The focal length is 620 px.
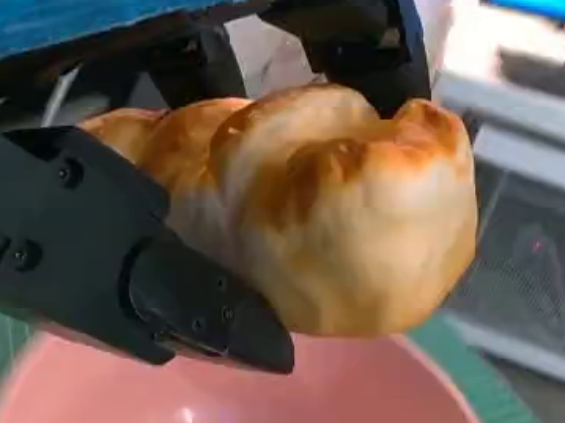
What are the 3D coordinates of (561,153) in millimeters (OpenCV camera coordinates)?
(446, -93, 962)

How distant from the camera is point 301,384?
29.8 centimetres

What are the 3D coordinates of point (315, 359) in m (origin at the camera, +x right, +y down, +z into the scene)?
(0.016, 0.069, 0.297)

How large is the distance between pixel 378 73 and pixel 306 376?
7.53 inches

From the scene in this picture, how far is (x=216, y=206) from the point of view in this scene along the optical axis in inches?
4.37

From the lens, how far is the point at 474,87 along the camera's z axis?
946mm

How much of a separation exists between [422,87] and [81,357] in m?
0.17

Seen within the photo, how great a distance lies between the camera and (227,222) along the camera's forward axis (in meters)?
0.11

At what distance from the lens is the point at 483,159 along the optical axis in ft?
3.30

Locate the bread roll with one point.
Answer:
(312, 203)

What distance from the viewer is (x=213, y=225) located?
0.11 m

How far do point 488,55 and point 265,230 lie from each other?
3.492ft

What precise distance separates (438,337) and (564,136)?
2.002 feet

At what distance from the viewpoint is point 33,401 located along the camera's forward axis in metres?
0.22

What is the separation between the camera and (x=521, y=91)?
93.4cm
